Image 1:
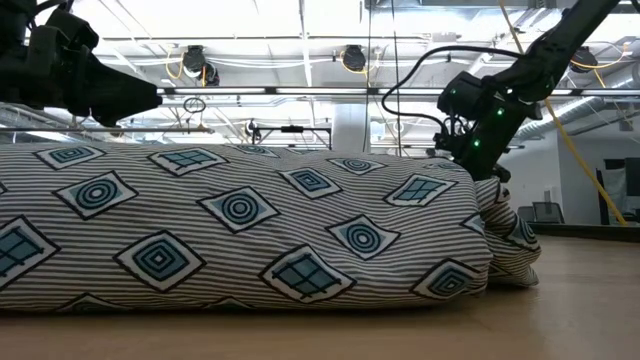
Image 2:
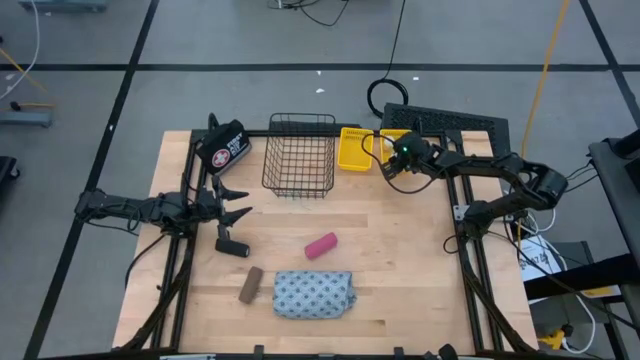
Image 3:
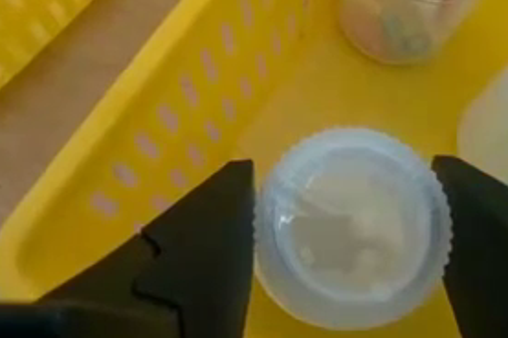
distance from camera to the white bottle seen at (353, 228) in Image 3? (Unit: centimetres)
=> 8.2 centimetres
